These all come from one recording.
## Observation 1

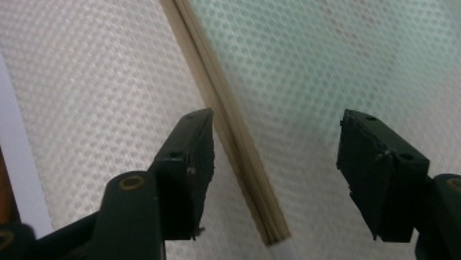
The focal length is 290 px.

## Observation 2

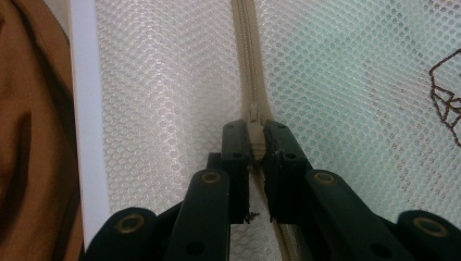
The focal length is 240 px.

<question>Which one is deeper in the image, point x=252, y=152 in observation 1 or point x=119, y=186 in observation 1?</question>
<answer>point x=252, y=152 in observation 1</answer>
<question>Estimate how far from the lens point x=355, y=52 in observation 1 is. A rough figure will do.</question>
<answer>0.15 m</answer>
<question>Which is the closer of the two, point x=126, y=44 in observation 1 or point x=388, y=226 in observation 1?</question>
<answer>point x=388, y=226 in observation 1</answer>
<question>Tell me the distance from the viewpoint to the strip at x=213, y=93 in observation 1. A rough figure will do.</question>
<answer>0.14 m</answer>
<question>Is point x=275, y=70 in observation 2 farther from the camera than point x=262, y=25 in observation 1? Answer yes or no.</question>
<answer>no</answer>
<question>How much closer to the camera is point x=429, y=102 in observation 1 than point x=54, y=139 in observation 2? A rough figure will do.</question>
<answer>0.03 m</answer>
